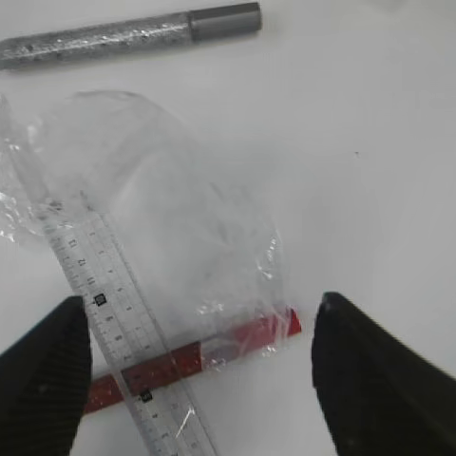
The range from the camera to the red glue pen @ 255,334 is 0.235 metres.
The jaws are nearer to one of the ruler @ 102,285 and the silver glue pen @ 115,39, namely the ruler.
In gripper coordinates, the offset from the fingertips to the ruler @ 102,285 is 0.046 metres left, 0.055 metres down and 0.095 metres forward.
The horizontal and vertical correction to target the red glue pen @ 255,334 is 0.030 metres right and 0.081 metres down.
